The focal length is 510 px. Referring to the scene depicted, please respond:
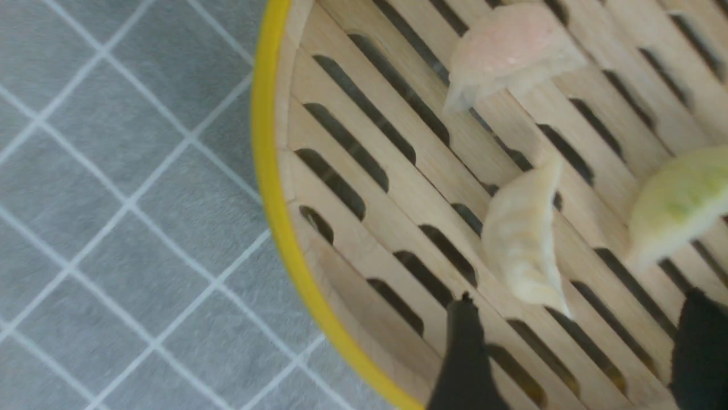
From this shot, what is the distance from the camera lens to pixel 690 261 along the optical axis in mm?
184

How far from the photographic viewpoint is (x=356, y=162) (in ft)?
0.60

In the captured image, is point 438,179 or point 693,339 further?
point 438,179

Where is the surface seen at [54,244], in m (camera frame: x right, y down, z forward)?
(-0.130, 0.012, 0.210)

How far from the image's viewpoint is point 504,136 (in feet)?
0.58

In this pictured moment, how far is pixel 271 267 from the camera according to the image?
21.0 centimetres

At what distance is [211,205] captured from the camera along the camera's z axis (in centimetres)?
20.6

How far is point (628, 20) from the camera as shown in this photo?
172mm

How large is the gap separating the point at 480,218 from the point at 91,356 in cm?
16.9

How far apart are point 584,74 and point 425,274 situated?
3.42 inches

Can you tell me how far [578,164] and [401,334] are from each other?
87mm

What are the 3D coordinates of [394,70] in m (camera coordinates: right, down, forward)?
(0.007, -0.050, 0.177)

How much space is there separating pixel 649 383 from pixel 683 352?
97 mm

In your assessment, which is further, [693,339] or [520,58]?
[520,58]

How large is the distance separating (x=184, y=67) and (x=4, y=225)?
99 millimetres

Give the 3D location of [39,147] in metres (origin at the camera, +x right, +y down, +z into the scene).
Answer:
(-0.132, -0.027, 0.205)

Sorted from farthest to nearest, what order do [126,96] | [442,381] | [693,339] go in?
[126,96]
[693,339]
[442,381]

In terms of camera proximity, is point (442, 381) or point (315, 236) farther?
point (315, 236)

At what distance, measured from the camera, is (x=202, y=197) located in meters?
0.21

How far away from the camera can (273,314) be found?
213 mm

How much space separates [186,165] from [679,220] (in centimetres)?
17.8

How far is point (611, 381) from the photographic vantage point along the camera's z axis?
0.19m

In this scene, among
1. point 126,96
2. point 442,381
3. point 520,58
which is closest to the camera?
point 442,381
